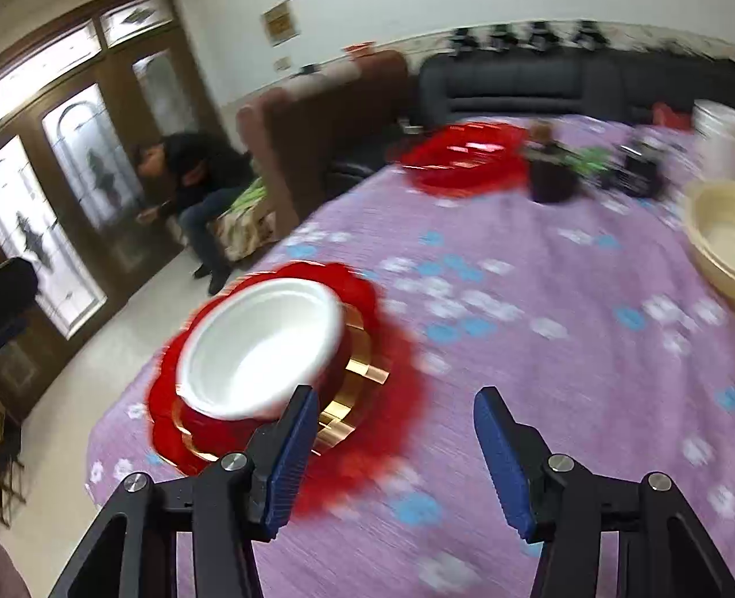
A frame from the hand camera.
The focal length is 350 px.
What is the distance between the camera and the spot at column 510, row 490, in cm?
about 7.1 cm
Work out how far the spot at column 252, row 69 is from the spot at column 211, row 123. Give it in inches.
about 29.7 in
